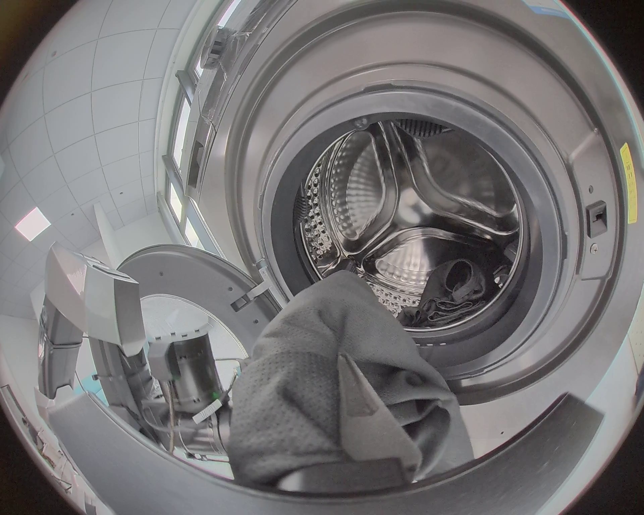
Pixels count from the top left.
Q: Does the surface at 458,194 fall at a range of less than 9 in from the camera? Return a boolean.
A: false
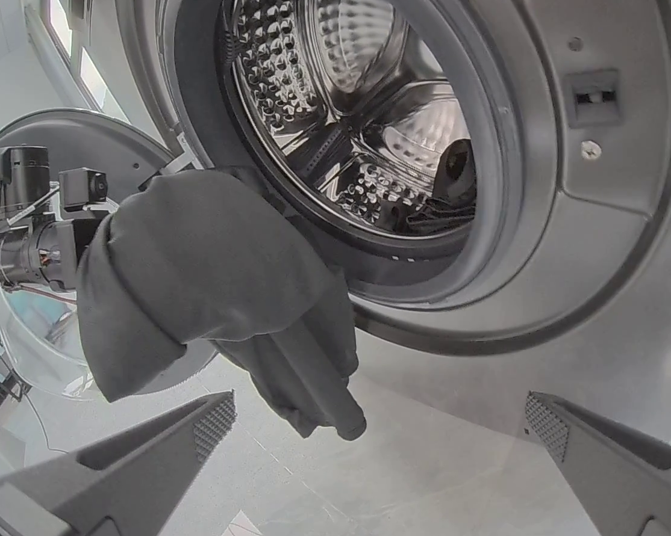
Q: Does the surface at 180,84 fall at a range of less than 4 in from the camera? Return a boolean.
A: false
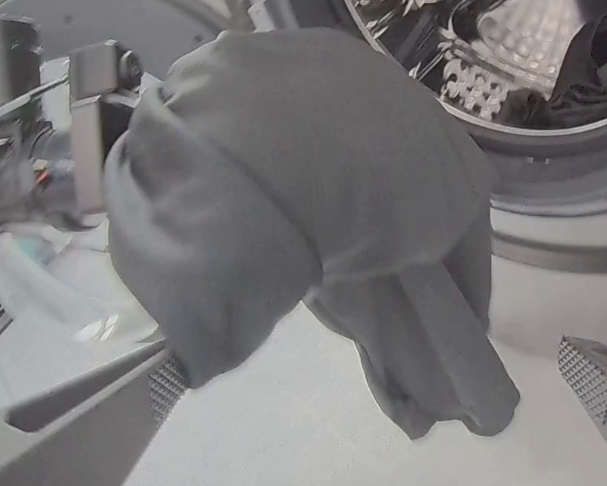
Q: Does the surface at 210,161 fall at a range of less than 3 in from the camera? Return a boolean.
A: false
